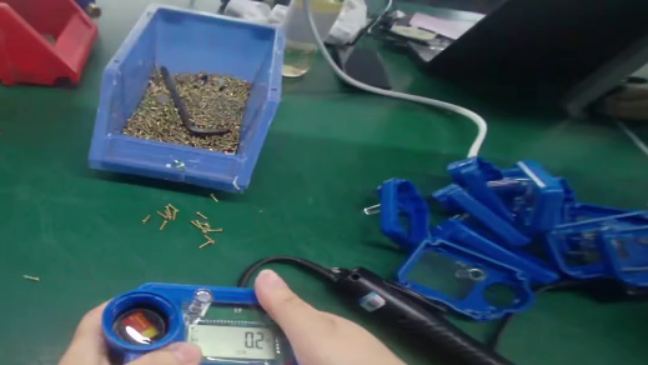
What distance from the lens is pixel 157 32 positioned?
47.7 cm

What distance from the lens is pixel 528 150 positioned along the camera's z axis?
77.3 cm

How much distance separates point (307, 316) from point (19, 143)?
0.398m

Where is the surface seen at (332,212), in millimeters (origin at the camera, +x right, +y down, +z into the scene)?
(9, 45, 463)

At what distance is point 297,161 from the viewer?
52.1cm

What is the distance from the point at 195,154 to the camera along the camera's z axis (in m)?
0.377

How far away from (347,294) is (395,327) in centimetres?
4.8

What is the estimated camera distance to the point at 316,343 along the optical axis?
18.2 cm

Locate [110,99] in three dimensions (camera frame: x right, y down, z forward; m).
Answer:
(-0.190, -0.106, 0.344)

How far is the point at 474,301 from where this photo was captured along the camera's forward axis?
1.378 ft

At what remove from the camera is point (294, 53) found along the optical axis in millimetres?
687

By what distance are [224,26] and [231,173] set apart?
0.255 m

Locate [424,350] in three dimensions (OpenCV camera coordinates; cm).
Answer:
(8.0, 17.9, 34.0)

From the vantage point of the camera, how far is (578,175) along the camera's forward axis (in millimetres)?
742

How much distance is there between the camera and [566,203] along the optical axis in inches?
21.58

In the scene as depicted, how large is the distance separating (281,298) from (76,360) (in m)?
0.111

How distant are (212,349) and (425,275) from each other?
10.86 inches

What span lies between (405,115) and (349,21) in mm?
290
